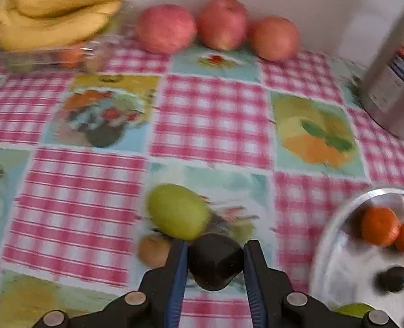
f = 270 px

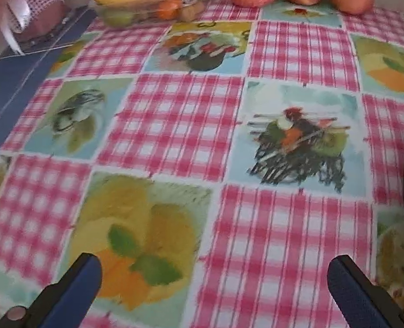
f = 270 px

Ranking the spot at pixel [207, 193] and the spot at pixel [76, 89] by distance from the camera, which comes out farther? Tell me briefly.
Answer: the spot at pixel [76, 89]
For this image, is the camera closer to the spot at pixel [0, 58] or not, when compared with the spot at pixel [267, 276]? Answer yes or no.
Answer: no
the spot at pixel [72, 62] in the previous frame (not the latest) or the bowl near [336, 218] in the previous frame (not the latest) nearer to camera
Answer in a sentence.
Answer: The bowl near [336, 218] in the previous frame (not the latest) is nearer.
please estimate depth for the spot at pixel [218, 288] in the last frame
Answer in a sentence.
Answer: The depth is 0.174 m.
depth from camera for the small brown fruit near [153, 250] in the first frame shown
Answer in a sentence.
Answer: The camera is 0.195 m from the small brown fruit near [153, 250] in the first frame shown.
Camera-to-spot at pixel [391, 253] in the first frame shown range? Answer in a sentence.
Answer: The depth is 0.227 m.
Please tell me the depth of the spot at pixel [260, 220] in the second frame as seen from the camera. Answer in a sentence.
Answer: I'd estimate 0.195 m.
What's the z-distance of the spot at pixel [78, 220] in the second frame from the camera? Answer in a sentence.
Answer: I'd say 0.218 m.
